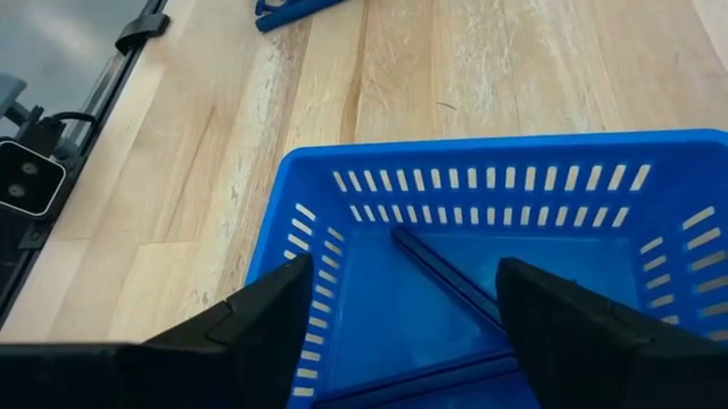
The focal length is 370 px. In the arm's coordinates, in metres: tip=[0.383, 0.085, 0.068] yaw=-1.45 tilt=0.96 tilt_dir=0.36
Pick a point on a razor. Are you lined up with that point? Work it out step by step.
Razor: at (445, 278)
Going straight down, the gripper lands at: (437, 322)
Offset right in the picture ≈ 0.005 m
Offset up in the picture ≈ 0.019 m
Picture right, in the arm's axes = (cos(yaw), sin(yaw)) = (cos(-1.45), sin(-1.45)) = (0.121, -0.993)
Picture up, in the arm's axes = (-sin(yaw), cos(yaw)) = (0.993, 0.121)
Move = offset right * picture right + offset up * picture up = 0.005 * (0.121, -0.993) + 0.019 * (0.993, 0.121) = (0.019, -0.003) m
New position = tip + move = (0.383, 0.085) + (0.019, -0.003) = (0.402, 0.082) m
Length of the move = sqrt(0.019^2 + (-0.003)^2) = 0.019 m
Lined up (within 0.02 m)? 0.019 < 0.02, so yes
